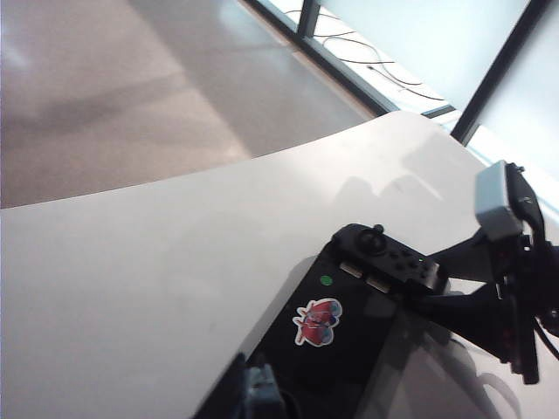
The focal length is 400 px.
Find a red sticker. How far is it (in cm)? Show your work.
Pixel: (319, 318)
Opposite edges: (317, 301), (317, 346)
Apparent size = 346 - 301 = 45 px
Physical size ≈ 3.6 cm
Depth = focal length × physical size / apparent size = 400 × 3.6 / 45 = 32.0 cm
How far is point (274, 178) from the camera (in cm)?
44.6
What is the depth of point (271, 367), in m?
0.267
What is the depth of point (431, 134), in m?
0.568
